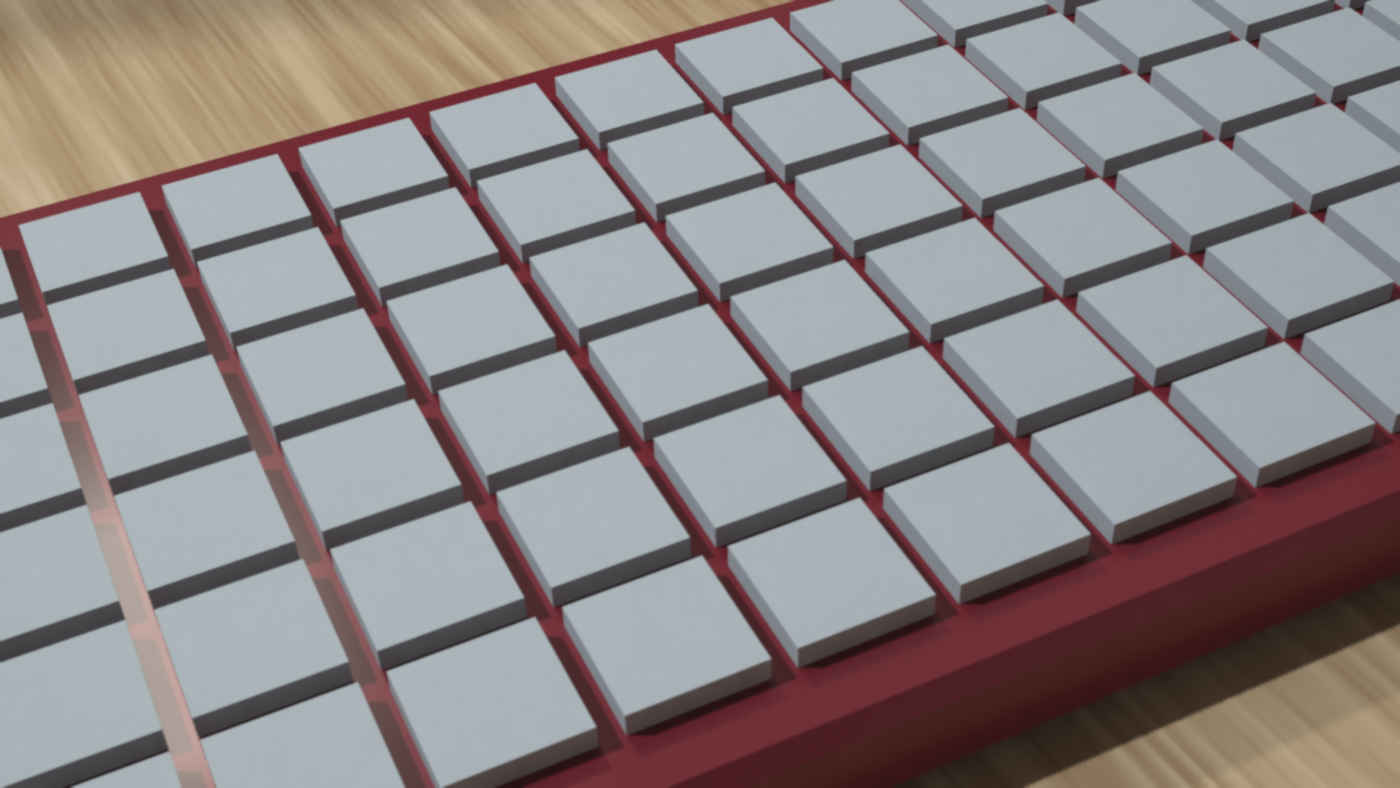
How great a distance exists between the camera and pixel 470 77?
12.04 inches

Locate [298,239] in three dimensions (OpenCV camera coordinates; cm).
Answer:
(-5.2, -2.0, 24.6)

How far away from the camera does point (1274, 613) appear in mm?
210

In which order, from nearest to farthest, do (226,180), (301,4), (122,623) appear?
(122,623), (226,180), (301,4)

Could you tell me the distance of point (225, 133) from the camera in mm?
296

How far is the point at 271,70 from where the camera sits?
1.015 feet

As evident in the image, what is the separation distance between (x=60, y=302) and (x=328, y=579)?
0.060m

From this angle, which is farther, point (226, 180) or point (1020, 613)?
point (226, 180)

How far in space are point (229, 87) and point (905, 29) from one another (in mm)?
109

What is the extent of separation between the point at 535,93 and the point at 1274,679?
129 mm

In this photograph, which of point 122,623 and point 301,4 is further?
point 301,4

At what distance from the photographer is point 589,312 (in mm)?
233

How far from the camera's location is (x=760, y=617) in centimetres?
19.9

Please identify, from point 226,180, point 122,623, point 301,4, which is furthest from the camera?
point 301,4

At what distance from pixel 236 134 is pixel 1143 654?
0.165 metres

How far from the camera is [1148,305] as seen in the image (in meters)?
0.230

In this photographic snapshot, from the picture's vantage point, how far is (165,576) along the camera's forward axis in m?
0.201

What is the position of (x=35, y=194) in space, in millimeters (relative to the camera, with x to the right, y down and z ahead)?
(-99, -30, 285)

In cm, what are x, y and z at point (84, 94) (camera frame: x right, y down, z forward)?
(-9.9, -4.8, 30.6)

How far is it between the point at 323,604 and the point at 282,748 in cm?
2.2

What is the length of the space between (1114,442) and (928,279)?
0.115ft

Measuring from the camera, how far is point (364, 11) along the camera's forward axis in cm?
32.3
